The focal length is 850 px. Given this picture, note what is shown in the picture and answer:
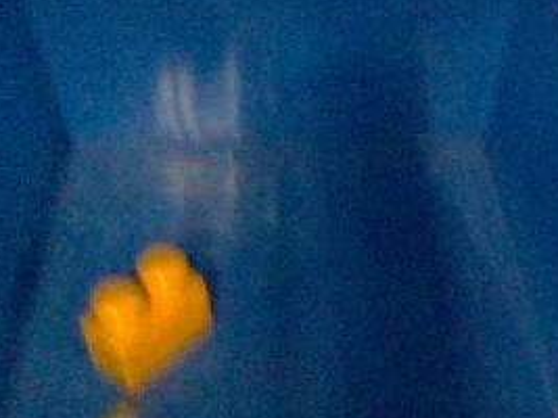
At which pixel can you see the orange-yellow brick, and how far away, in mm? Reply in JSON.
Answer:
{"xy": [149, 316], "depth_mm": 496}

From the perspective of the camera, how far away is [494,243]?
57.6 centimetres

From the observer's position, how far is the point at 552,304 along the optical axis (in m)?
0.500

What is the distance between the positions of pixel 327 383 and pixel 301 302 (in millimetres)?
68

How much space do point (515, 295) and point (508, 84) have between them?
0.165 m

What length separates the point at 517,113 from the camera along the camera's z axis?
1.928ft

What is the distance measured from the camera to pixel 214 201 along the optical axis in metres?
0.620

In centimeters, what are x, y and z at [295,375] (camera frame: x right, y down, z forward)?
(1.1, 9.8, 49.5)

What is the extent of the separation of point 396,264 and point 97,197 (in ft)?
0.724

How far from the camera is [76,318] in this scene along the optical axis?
0.535 meters

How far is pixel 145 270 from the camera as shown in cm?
51.5

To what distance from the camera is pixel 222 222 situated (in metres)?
0.602

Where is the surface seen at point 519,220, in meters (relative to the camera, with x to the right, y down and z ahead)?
(0.167, 0.008, 0.572)

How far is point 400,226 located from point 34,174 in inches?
9.72

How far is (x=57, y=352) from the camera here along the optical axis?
0.513 meters
